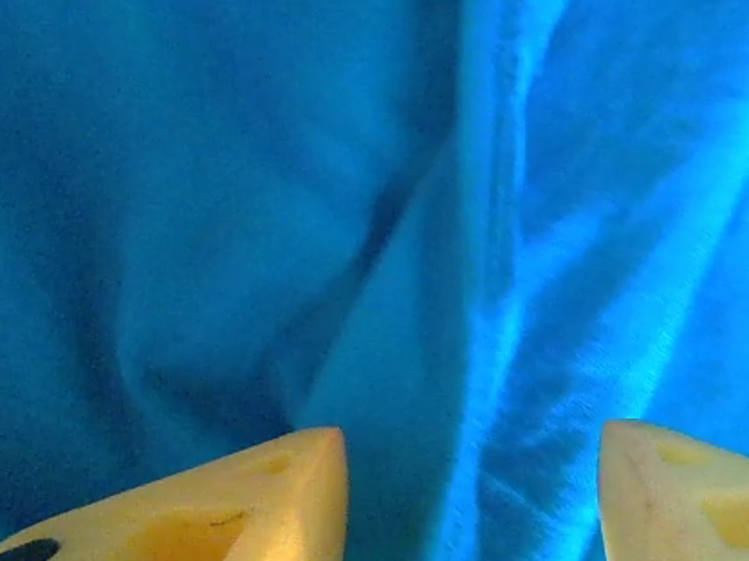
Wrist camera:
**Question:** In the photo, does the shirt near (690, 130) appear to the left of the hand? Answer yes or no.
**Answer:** No.

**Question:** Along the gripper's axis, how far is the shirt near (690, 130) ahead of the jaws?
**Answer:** 30 millimetres.

